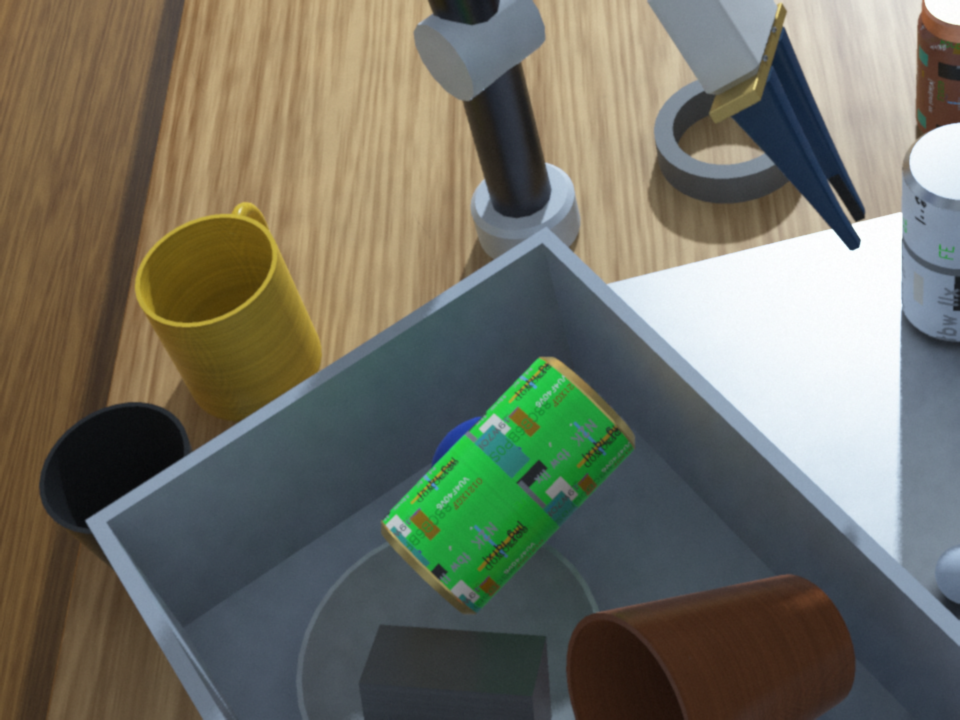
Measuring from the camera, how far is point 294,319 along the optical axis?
978 millimetres

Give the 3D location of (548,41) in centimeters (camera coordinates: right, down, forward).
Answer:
(5.1, -23.8, 117.1)

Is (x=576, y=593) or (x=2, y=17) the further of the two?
(x=2, y=17)

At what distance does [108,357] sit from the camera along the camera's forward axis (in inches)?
52.91

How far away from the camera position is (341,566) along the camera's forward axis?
3.004 feet

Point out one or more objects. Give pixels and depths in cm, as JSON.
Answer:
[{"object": "block", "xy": [455, 675], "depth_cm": 75.3}, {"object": "can", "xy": [508, 485], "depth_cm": 74.8}]

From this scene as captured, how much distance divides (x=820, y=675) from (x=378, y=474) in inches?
13.00

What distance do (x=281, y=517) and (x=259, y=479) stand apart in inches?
1.59

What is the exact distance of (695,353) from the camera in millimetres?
962

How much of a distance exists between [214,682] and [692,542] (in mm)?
277

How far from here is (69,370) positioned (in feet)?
4.142

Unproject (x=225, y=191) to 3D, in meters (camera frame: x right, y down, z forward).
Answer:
(-0.186, -0.123, 1.142)

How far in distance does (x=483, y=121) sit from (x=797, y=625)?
401 millimetres

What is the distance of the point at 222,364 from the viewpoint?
0.958m

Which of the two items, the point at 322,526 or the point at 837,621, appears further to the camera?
the point at 322,526

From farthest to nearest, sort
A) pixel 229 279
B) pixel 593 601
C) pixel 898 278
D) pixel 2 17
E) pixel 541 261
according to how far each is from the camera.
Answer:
pixel 2 17 → pixel 229 279 → pixel 898 278 → pixel 541 261 → pixel 593 601

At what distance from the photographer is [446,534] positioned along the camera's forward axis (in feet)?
2.447

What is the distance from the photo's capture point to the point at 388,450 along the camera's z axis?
0.918 meters
